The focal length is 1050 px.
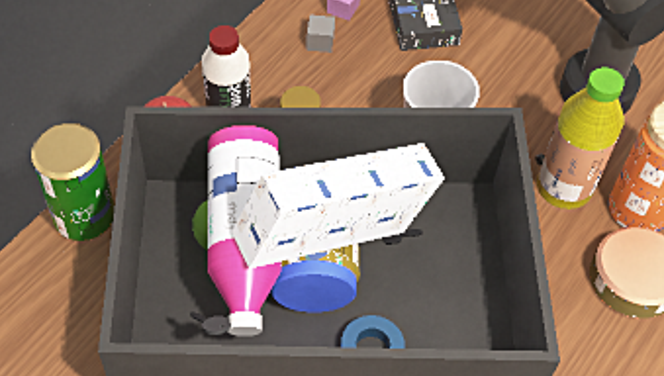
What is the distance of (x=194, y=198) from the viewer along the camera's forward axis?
1096 millimetres

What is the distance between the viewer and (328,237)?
935mm

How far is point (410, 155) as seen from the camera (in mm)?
938

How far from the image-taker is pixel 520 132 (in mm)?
1014

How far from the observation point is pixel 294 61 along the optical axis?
3.962ft

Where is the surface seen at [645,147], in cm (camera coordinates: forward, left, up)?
(100.4, -28.5, 3.7)

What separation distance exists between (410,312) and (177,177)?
0.280m

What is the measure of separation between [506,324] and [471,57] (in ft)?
1.097

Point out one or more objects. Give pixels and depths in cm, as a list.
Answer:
- block [343, 0]: 122.2 cm
- bottle [226, 206]: 95.1 cm
- box [335, 204]: 88.3 cm

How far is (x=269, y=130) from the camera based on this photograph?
1.036m

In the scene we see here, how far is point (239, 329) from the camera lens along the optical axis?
3.052 feet

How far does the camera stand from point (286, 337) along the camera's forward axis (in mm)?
1014

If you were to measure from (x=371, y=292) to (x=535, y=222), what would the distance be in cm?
18.0

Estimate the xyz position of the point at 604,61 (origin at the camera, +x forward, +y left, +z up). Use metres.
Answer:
(1.121, -0.278, 0.131)
